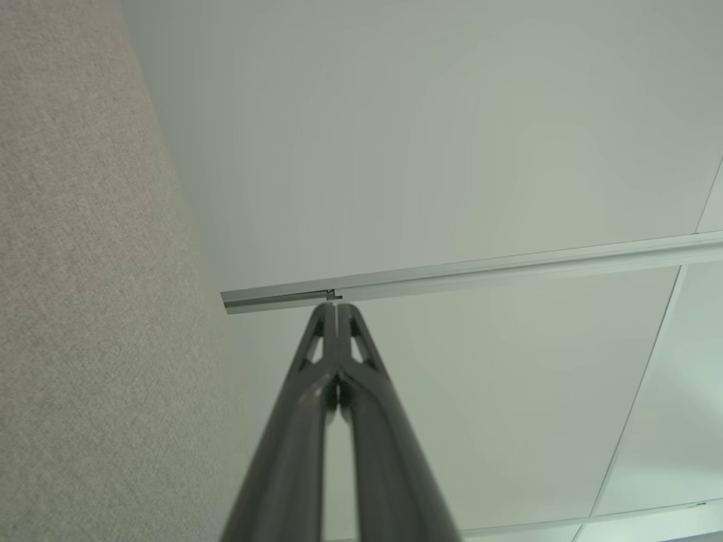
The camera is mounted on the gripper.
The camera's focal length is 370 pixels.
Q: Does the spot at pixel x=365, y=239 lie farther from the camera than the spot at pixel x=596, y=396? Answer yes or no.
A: no
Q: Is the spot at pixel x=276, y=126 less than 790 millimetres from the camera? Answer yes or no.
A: yes
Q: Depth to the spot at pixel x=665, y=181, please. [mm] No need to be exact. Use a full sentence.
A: The depth at the spot at pixel x=665, y=181 is 721 millimetres.
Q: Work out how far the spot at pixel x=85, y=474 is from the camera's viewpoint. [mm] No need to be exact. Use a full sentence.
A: From the viewpoint of this photo, the spot at pixel x=85, y=474 is 176 millimetres away.
